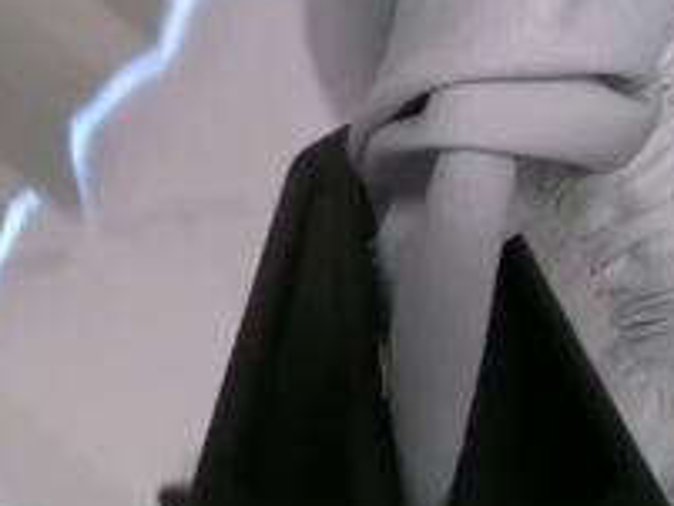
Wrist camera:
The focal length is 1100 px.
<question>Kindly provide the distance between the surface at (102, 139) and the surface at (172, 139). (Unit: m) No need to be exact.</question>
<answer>0.1 m</answer>
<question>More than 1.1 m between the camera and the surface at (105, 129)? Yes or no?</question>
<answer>Yes</answer>
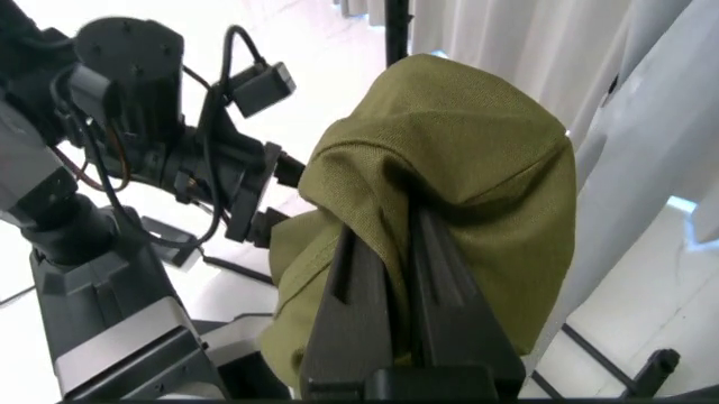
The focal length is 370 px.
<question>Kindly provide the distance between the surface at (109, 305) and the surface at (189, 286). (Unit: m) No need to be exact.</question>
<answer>0.6 m</answer>
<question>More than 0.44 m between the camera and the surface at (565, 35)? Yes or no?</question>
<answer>Yes</answer>
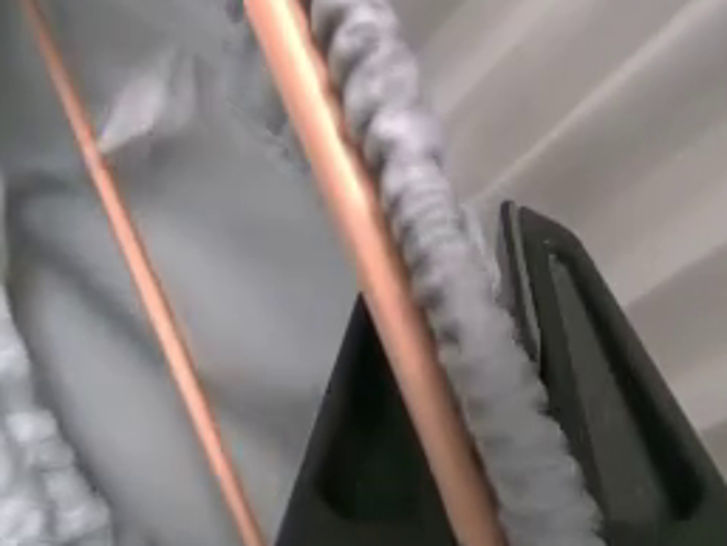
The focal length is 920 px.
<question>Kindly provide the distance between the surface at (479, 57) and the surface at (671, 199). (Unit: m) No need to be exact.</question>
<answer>0.4 m</answer>
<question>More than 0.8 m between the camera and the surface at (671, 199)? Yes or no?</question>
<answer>Yes</answer>
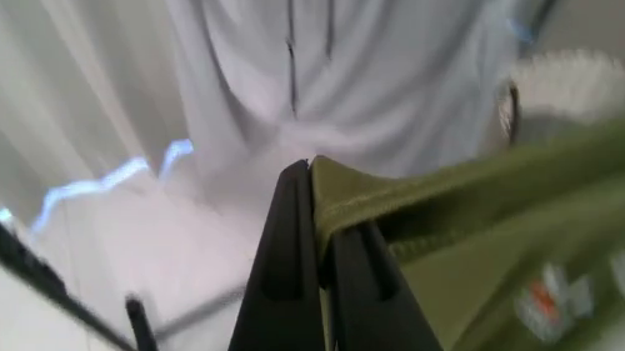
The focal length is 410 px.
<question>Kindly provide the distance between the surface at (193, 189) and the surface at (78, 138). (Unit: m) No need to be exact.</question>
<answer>0.4 m</answer>
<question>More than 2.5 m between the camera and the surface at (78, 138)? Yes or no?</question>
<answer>No</answer>
